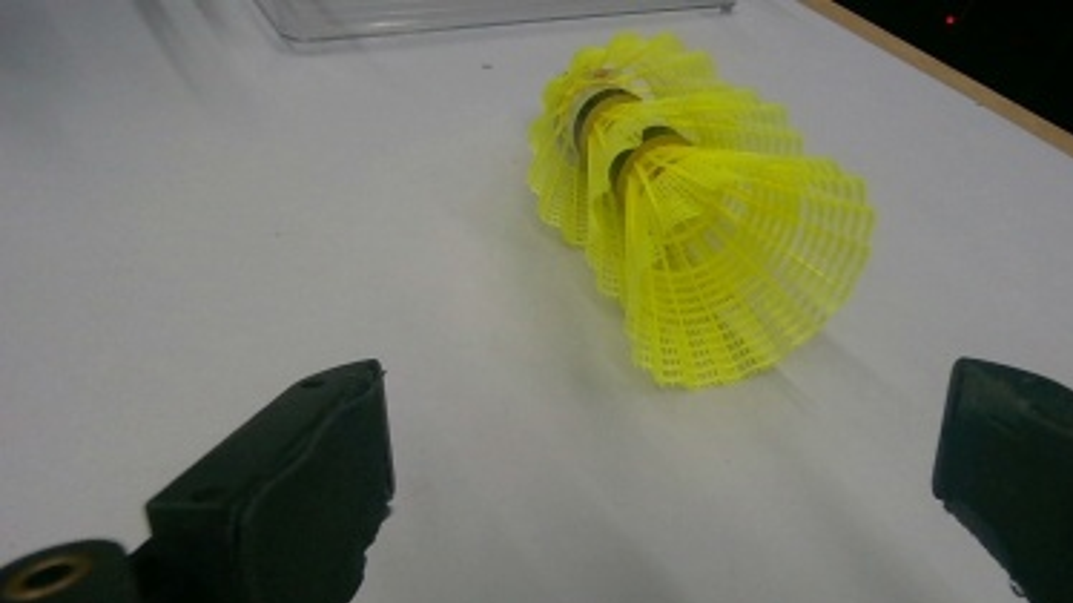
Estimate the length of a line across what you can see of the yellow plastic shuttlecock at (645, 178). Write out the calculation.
Physical size ≈ 11.0 cm
Endpoints: (545, 89), (817, 332)
Size in the image = sqrt((817 - 545)^2 + (332 - 89)^2) = 365 px
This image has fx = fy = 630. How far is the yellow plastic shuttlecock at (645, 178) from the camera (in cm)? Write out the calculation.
Depth = focal length * physical size / size in the image = 630 * 11.0 / 365 = 19.0 cm
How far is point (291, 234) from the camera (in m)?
0.177
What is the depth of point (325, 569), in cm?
7.1
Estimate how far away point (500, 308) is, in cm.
17.3
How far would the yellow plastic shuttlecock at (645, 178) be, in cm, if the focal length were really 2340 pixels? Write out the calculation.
Depth = focal length * physical size / size in the image = 2340 * 11.0 / 365 = 70.5 cm
